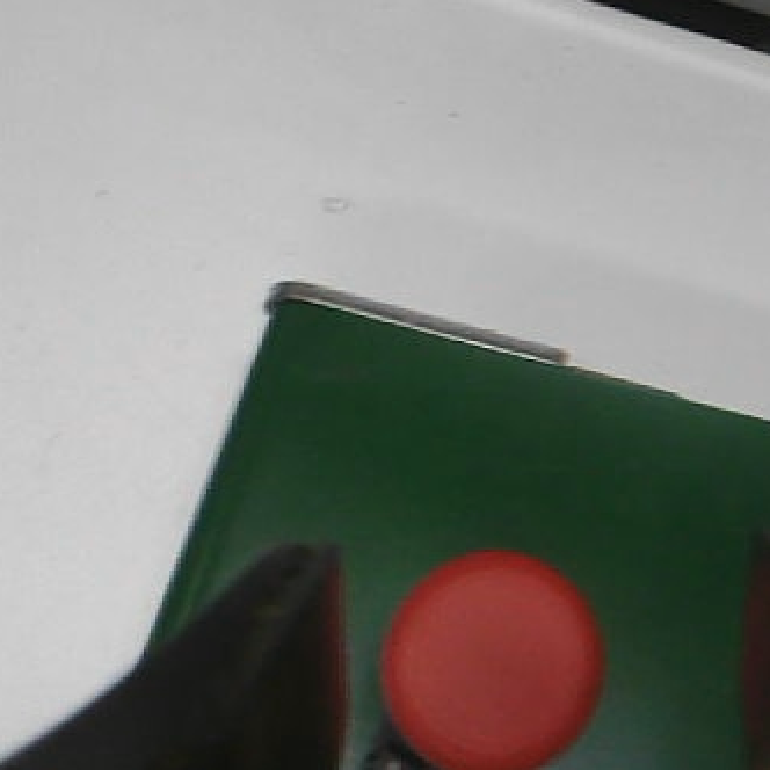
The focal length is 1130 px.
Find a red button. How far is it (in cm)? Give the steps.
Position in the image: (490, 662)
Opposite edges: (415, 589), (569, 743)
Span in the image = sqrt((569 - 415)**2 + (743 - 589)**2) = 218 px
Actual span ~ 4.2 cm
Depth = focal length * actual span / span in the image = 1130 * 4.2 / 218 = 21.8 cm
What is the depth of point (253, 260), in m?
0.37
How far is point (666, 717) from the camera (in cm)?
26.7
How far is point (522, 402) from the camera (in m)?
0.29
